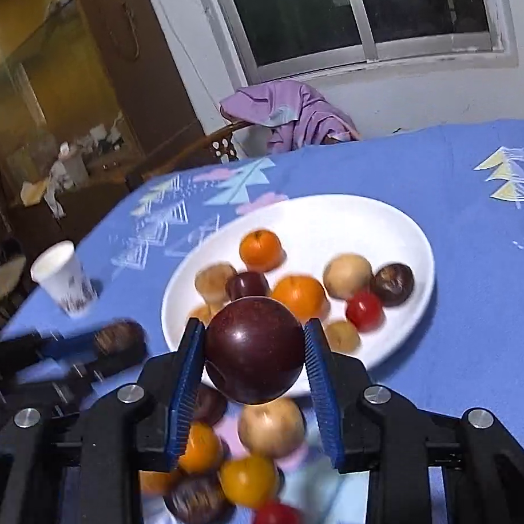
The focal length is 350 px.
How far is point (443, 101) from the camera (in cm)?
112.7
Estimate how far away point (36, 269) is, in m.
0.415
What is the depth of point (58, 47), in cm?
111.1
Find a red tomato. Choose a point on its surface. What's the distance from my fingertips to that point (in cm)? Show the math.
Where the fingertips would meet: pixel (258, 336), depth ≈ 12.9 cm
Red tomato: pixel (362, 309), depth ≈ 26.1 cm
Ahead = object depth - fingertip depth = 26.1 - 12.9 = 13.2 cm
Right of the fingertips ≈ 8.2 cm
Down from the fingertips ≈ 1.8 cm
Straight-line distance = √(ahead² + right² + down²) = √(13.2² + 8.2² + 1.8²) = 15.6 cm
